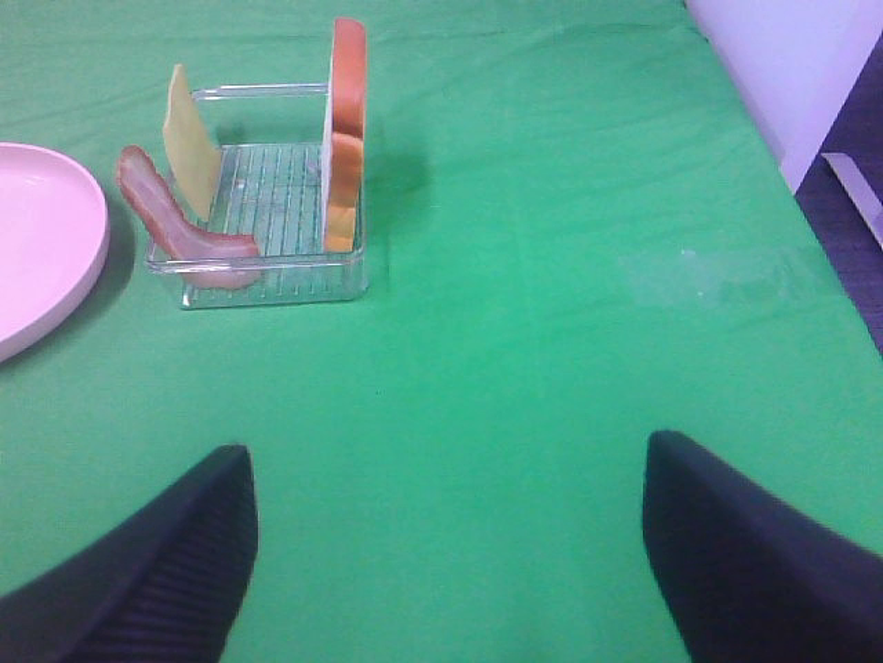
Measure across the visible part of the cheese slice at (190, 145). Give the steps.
Real size ≈ 8.6 cm
Opposite edges: (168, 85), (211, 202)
Size in pixels = √((211 - 168)² + (202 - 85)²) = 125 px
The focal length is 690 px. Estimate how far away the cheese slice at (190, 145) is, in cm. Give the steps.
Depth = focal length · real size / size in pixels = 690 · 8.6 / 125 = 47.5 cm
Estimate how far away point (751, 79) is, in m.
0.663
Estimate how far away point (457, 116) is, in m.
0.600
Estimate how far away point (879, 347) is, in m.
0.494
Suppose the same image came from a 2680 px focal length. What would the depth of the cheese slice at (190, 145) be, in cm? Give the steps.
Depth = focal length · real size / size in pixels = 2680 · 8.6 / 125 = 184.4 cm
